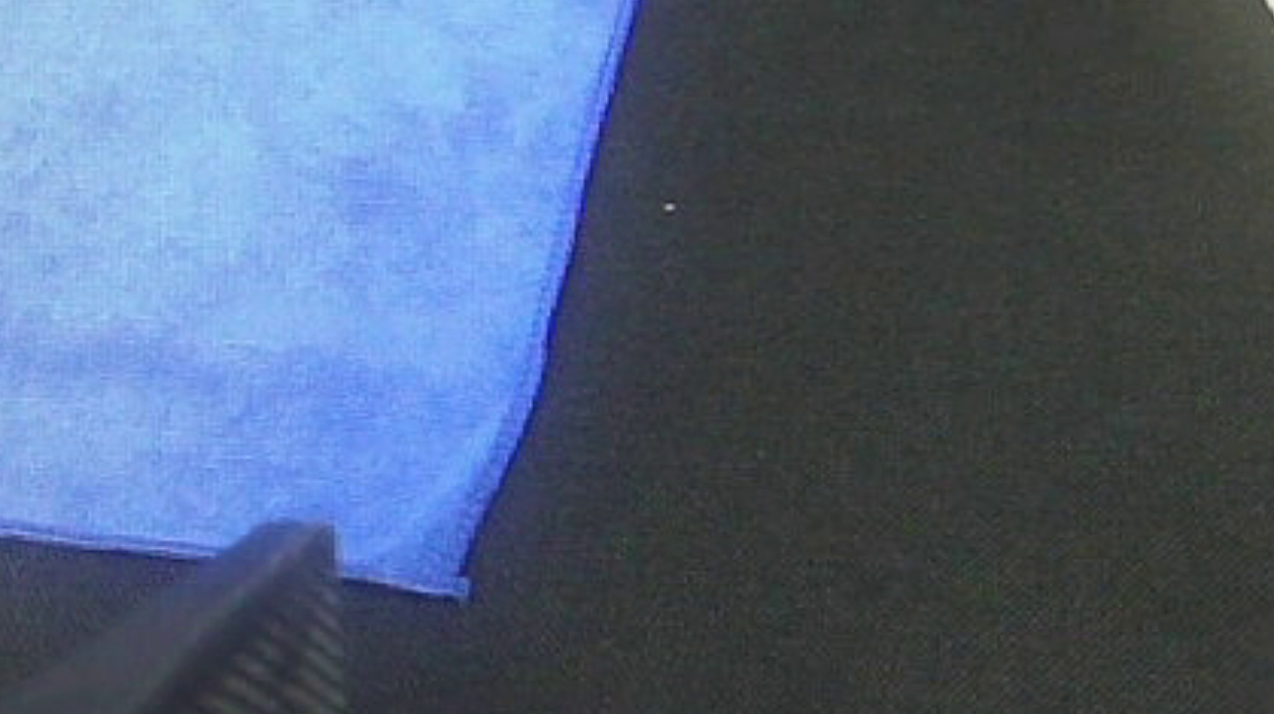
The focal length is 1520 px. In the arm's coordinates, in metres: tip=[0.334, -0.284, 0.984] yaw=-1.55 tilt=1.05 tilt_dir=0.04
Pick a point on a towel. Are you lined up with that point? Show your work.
Towel: pixel (259, 80)
Going straight down, the gripper lands: below the picture
Gap right in the picture ≈ -0.177 m
Gap up in the picture ≈ 0.307 m
Picture right, in the arm's axes = (cos(yaw), sin(yaw)) = (cos(-1.55), sin(-1.55)) = (0.021, -1.000)
Picture up, in the arm's axes = (-sin(yaw), cos(yaw)) = (1.000, 0.021)
Move = gap right · picture right + gap up · picture up = -0.177 · (0.021, -1.000) + 0.307 · (1.000, 0.021) = (0.303, 0.183) m
Goal = tip + move = (0.334, -0.284) + (0.303, 0.183) = (0.637, -0.101) m
Length of the move = √(0.303² + 0.183²) = 0.354 m
Lined up (within 0.02 m)? 0.354 ≥ 0.02, so no
